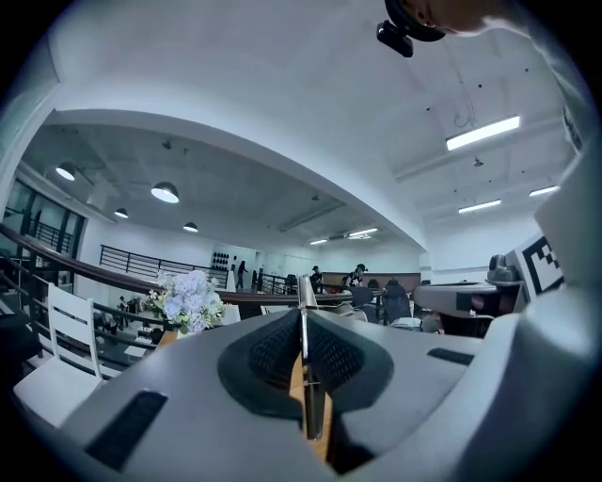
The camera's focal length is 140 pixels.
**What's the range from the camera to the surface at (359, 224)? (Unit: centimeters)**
approximately 543.2 cm

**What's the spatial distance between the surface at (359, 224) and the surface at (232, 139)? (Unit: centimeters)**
approximately 536.1 cm

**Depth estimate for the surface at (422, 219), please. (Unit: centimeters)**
approximately 387.6 cm

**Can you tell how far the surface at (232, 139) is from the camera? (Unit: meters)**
approximately 0.965 m

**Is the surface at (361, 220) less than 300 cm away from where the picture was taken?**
no

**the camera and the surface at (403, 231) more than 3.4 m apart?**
no

